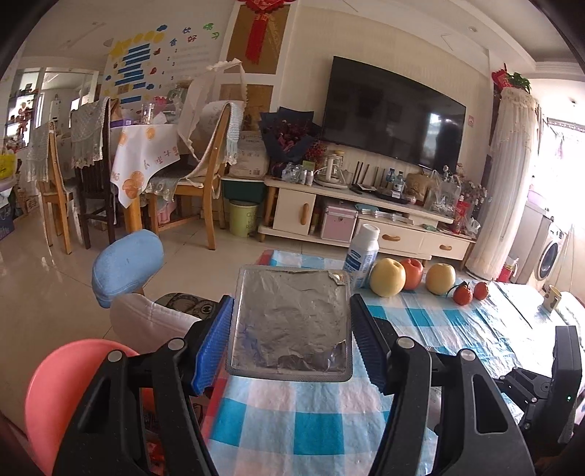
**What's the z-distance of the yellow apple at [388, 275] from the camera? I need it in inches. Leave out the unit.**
16.7

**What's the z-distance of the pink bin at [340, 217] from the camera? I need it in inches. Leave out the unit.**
56.7

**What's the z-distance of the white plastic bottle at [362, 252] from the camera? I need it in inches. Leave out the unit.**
16.6

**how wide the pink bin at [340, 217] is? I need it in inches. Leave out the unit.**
8.4

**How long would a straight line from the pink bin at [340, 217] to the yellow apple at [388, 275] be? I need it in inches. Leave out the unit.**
41.2

